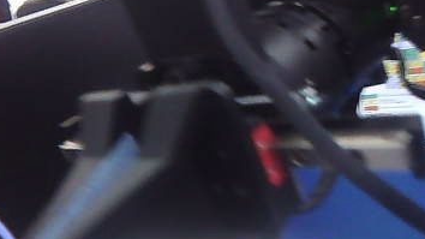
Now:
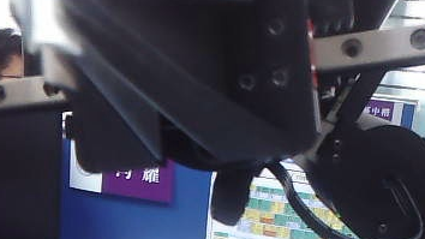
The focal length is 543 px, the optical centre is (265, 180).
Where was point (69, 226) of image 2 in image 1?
hidden
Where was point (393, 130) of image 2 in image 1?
moved
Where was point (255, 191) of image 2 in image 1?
[397, 41]
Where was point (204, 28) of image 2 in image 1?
moved
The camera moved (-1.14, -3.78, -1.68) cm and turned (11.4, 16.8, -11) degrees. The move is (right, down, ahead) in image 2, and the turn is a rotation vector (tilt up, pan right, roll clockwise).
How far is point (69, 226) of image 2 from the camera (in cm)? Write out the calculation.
Same point in image 1: hidden, so can't triangulate
Depth by eye ≈ 90.0 cm
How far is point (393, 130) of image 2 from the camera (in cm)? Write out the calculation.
Same point in image 1: it moved, so can't triangulate
Depth by eye ≈ 28.0 cm
